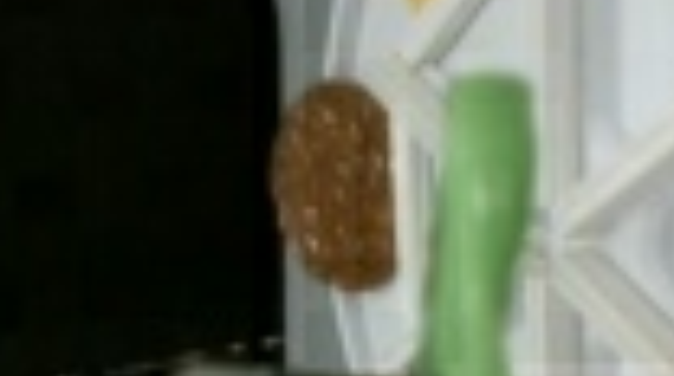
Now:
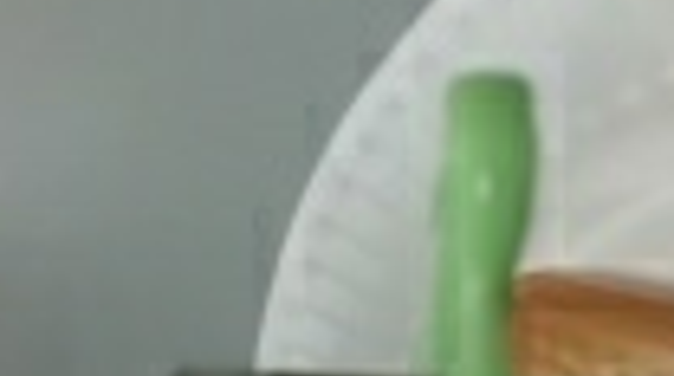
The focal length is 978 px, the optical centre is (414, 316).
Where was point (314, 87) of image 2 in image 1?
out of view
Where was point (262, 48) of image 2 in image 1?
out of view
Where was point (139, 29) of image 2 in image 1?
out of view
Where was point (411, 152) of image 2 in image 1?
out of view
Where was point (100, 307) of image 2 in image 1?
out of view
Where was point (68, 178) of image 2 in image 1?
out of view
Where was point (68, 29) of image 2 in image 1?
out of view
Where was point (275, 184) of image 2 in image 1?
out of view
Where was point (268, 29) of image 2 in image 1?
out of view
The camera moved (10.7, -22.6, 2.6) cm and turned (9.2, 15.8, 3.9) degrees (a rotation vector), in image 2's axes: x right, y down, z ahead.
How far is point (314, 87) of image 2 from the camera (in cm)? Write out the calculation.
In image 1: out of view, so can't triangulate
Estimated depth: about 22.2 cm
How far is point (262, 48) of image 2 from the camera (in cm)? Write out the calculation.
In image 1: out of view, so can't triangulate
Estimated depth: about 22.9 cm
